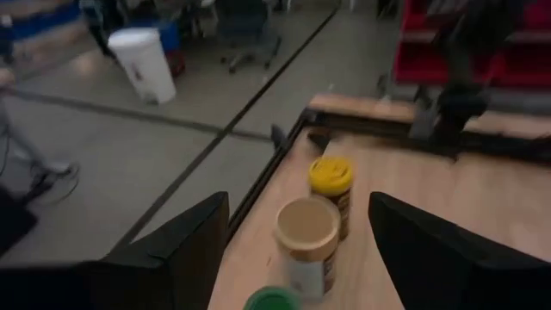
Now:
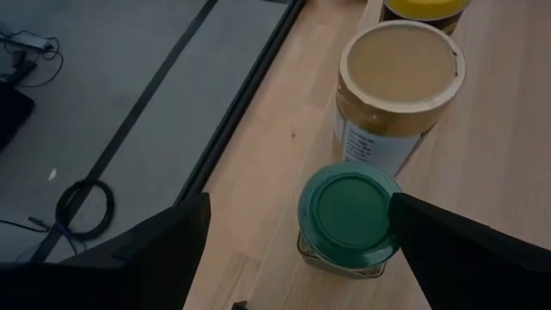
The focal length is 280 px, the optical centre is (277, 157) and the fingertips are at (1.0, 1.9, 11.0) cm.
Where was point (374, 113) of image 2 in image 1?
[292, 249]
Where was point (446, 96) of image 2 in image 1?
[326, 240]
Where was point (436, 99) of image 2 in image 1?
[322, 241]
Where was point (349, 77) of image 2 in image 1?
[279, 228]
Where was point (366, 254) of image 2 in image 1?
out of view
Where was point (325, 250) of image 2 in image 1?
out of view
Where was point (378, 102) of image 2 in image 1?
[293, 243]
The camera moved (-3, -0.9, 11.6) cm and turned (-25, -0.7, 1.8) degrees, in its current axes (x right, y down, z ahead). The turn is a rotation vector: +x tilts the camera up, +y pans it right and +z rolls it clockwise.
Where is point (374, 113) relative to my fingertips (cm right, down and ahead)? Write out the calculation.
Same point in image 1: (292, 249)
Lens distortion: small
Corrected for the turn = (292, 249) rotated by (25, 0.7, -1.8) degrees = (296, 123)
Shift in x = 296 - 374 = -78 px
Pixels from centre = 296 - 277 = 19 px
Depth = (focal length · move right - pixels from centre · move ahead) / shift = (280 · (-3) - 19 · 11.6) / (-78) = (-840 - 220.4) / (-78) = -1060.4 / (-78) = 13.6 cm
Right of the camera = (x - centre x) · depth / focal length = (374 - 277) · 13.6 / 280 = 4.7 cm
Down from the camera = (y - centre y) · depth / focal length = (113 - 157) · 13.6 / 280 = -2.1 cm
Offset = (right, down, depth) - fingertips = (4.7, -2.1, 13.6) - (1.0, 1.9, 11.0) = (3.7, -4.0, 2.6) cm
Between the fingers? no
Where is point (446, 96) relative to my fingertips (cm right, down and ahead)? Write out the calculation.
Same point in image 1: (326, 240)
Lens distortion: small
Corrected for the turn = (326, 240) rotated by (25, 0.7, -1.8) degrees = (329, 114)
Shift in x = 329 - 446 = -117 px
Pixels from centre = 329 - 277 = 52 px
Depth = (focal length · move right - pixels from centre · move ahead) / shift = (280 · (-3) - 52 · 11.6) / (-117) = (-840 - 603.2) / (-117) = -1443.2 / (-117) = 12.3 cm
Right of the camera = (x - centre x) · depth / focal length = (446 - 277) · 12.3 / 280 = 7.4 cm
Down from the camera = (y - centre y) · depth / focal length = (96 - 157) · 12.3 / 280 = -2.7 cm
Offset = (right, down, depth) - fingertips = (7.4, -2.7, 12.3) - (1.0, 1.9, 11.0) = (6.4, -4.6, 1.3) cm
Between the fingers? no
